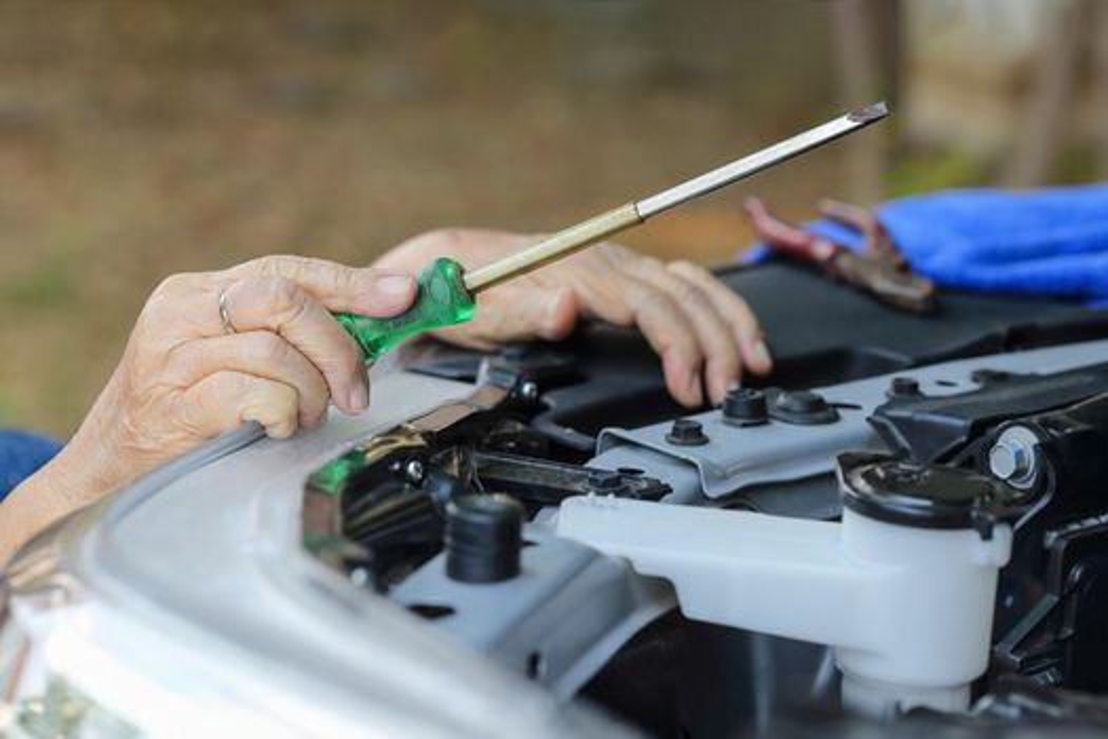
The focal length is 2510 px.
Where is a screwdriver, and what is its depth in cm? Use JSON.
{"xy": [463, 286], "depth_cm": 87.8}
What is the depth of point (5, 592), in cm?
75.6
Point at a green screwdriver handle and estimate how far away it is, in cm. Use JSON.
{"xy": [421, 315], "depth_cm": 88.6}
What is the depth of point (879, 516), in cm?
76.0
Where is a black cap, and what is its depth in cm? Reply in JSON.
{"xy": [923, 495], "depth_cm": 75.9}
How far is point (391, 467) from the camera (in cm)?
83.6
